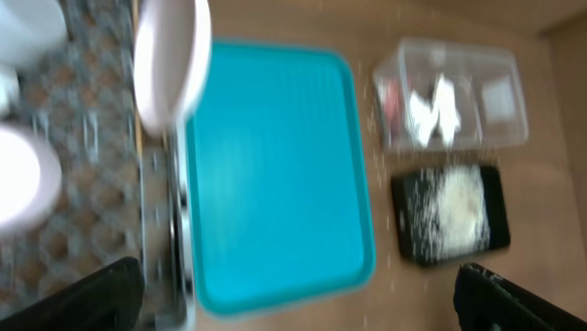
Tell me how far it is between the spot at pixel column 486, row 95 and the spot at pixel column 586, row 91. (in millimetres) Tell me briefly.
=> Roughly 355 millimeters in a straight line.
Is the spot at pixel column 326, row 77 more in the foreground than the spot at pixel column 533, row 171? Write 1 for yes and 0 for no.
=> 1
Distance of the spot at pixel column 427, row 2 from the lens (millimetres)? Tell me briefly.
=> Roughly 733 millimeters.
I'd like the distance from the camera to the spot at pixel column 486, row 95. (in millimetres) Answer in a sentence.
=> That's 730 millimeters.
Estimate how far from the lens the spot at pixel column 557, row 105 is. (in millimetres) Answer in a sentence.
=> The depth is 894 millimeters.
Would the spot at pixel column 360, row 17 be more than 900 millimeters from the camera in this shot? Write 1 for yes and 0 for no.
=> 0
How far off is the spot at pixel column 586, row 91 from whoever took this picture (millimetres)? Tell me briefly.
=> Depth: 838 millimeters.
